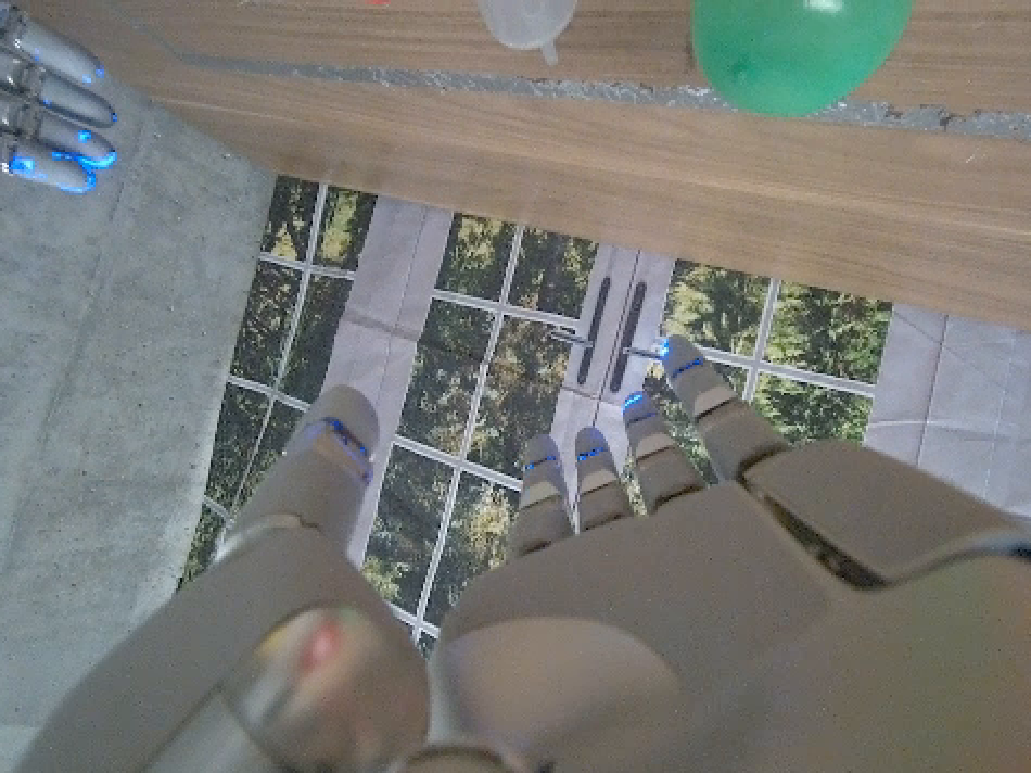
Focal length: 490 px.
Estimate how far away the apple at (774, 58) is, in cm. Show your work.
Physical size ≈ 6.2 cm
Edges: (695, 58), (886, 58)
Apparent size = 886 − 695 = 191 px
Depth = focal length × physical size ÷ apparent size = 490 × 6.2 ÷ 191 = 15.9 cm
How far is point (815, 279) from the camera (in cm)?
49.2
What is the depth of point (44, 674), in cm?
72.8
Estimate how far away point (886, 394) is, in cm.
47.7
